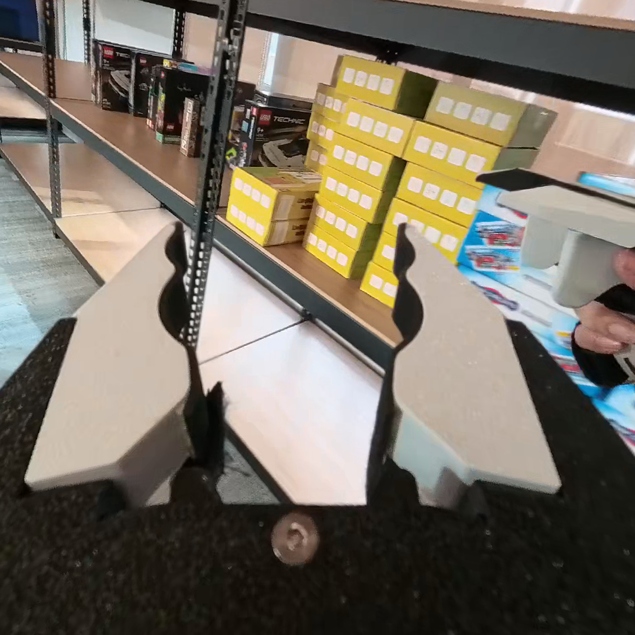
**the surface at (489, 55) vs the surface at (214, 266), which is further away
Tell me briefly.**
It would be the surface at (214, 266).

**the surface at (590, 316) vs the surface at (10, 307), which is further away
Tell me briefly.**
It would be the surface at (10, 307).

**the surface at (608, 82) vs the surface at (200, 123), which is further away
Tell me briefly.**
It would be the surface at (200, 123).

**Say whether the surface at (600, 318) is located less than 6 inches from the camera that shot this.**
No.

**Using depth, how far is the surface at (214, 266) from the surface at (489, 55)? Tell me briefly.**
~63.1 inches

